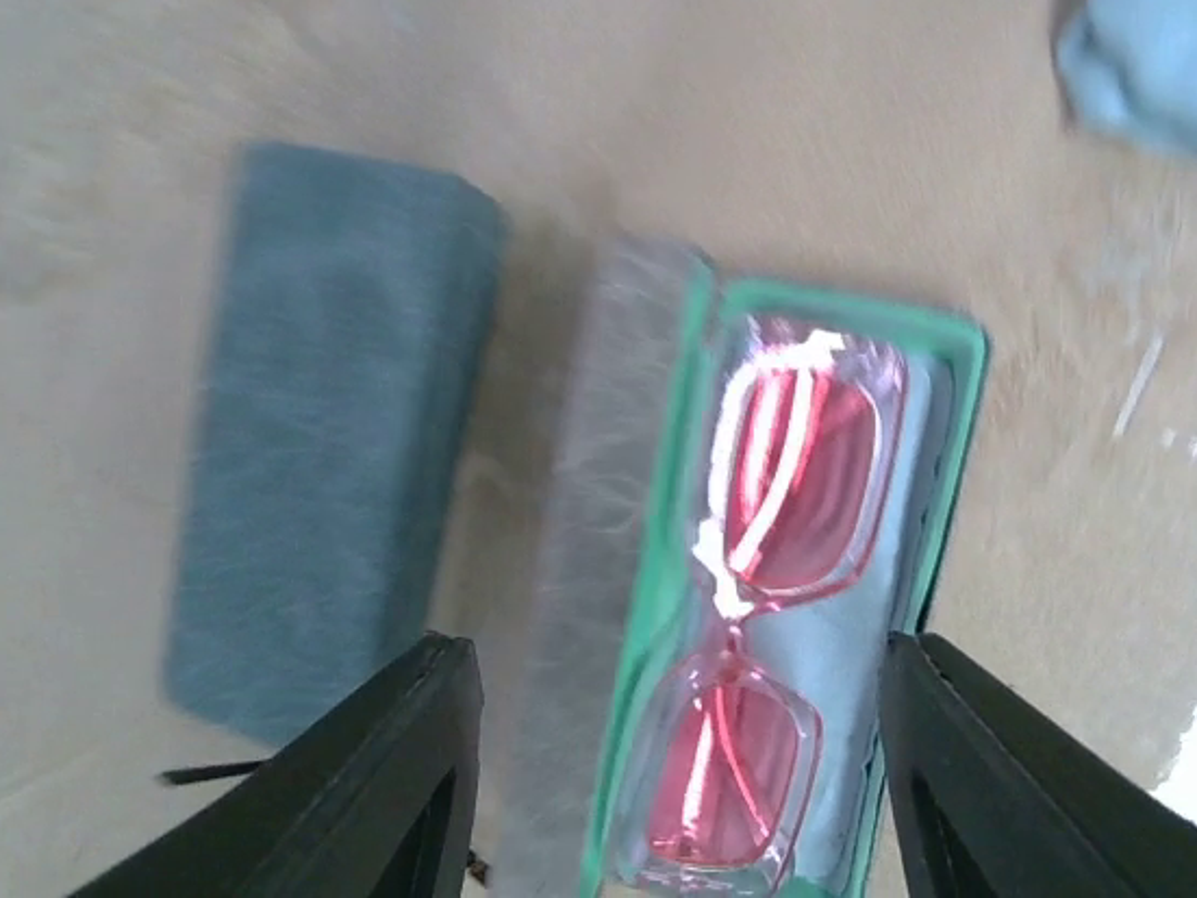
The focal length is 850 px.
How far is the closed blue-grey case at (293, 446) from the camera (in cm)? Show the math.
Real size: about 6.9 cm
Opposite edges: (199, 429), (453, 476)
Size in the image = sqrt((453 - 199)^2 + (476 - 429)^2) = 258 px
Depth = focal length * real size / size in the image = 850 * 6.9 / 258 = 22.7 cm
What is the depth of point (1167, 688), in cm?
20.1
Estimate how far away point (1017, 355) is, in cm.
20.6
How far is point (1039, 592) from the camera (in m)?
0.207
